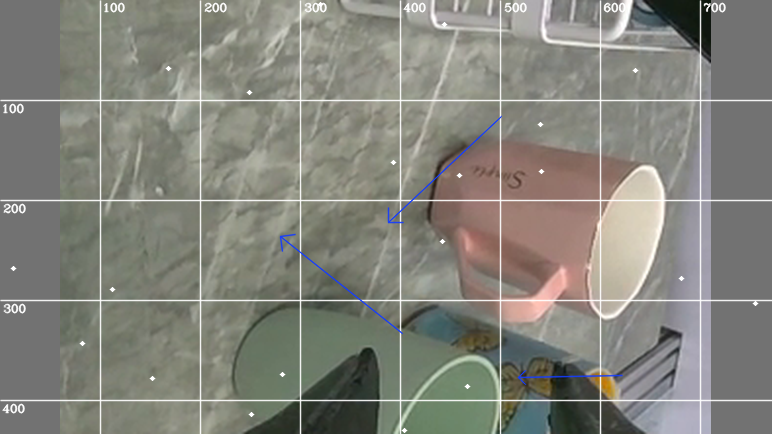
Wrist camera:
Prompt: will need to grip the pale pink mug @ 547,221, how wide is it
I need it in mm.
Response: I'd estimate 128 mm.

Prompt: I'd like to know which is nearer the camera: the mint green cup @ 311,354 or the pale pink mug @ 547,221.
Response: The mint green cup, I think.

